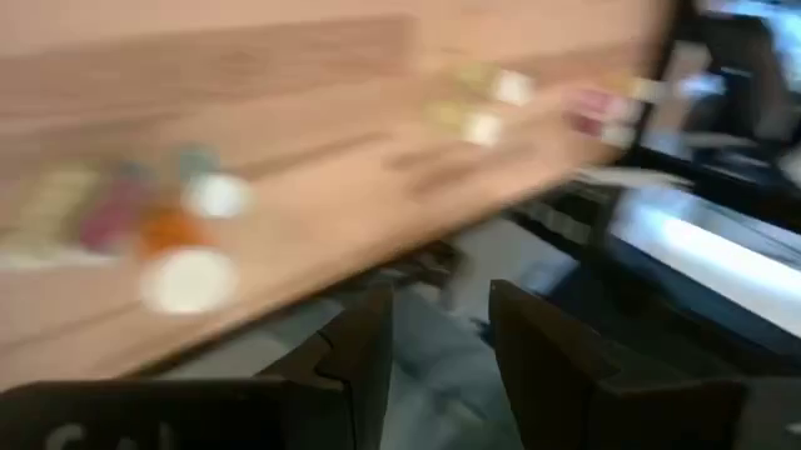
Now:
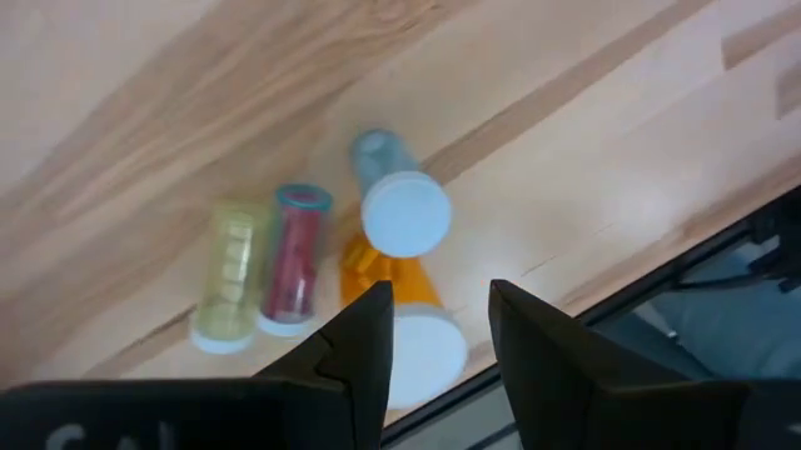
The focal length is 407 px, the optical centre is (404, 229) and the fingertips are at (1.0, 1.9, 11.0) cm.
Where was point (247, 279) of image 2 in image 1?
[62, 219]
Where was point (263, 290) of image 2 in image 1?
[74, 230]
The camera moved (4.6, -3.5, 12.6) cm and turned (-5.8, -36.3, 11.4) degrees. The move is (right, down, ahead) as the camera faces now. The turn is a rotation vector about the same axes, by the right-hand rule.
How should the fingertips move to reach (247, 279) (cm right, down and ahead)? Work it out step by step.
Same point in image 1: (62, 219)
Lens distortion: small
Without the rotation = (62, 219) rotated by (5.8, 36.3, -11.4) degrees = (376, 214)
Shift in x = 376 − 247 = 129 px
Pixels from centre = 376 − 404 = -28 px
Depth = (focal length × move right − pixels from centre × move ahead) / shift = (407 × 4.6 − (-28) × 12.6) / 129 = (1872.2 − (-352.8)) / 129 = 2225 / 129 = 17.2 cm
Right of the camera = (x − centre x) × depth / focal length = (247 − 404) × 17.2 / 407 = -6.6 cm
Down from the camera = (y − centre y) × depth / focal length = (279 − 229) × 17.2 / 407 = 2.1 cm
From the fingertips = (right, down, depth) − fingertips = (-6.6, 2.1, 17.2) − (1.0, 1.9, 11.0) = (-7.6, 0.2, 6.2) cm
Would closing now pinch that exact spot? no
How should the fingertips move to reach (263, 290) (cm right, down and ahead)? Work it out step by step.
Same point in image 1: (74, 230)
Lens distortion: small
Without the rotation = (74, 230) rotated by (5.8, 36.3, -11.4) degrees = (385, 220)
Shift in x = 385 − 263 = 122 px
Pixels from centre = 385 − 404 = -19 px
Depth = (focal length × move right − pixels from centre × move ahead) / shift = (407 × 4.6 − (-19) × 12.6) / 122 = (1872.2 − (-239.4)) / 122 = 2111.6 / 122 = 17.3 cm
Right of the camera = (x − centre x) × depth / focal length = (263 − 404) × 17.3 / 407 = -6.0 cm
Down from the camera = (y − centre y) × depth / focal length = (290 − 229) × 17.3 / 407 = 2.6 cm
From the fingertips = (right, down, depth) − fingertips = (-6.0, 2.6, 17.3) − (1.0, 1.9, 11.0) = (-7.0, 0.7, 6.3) cm
Would closing now pinch that exact spot? no
